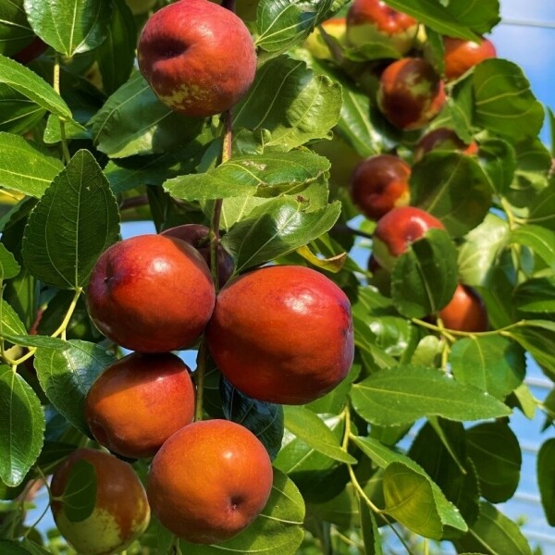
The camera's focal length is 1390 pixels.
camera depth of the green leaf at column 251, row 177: 392 mm
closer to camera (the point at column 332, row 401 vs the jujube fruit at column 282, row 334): The jujube fruit at column 282, row 334
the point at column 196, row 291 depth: 385 mm
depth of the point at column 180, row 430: 384 mm
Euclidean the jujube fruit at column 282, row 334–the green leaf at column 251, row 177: 46 mm
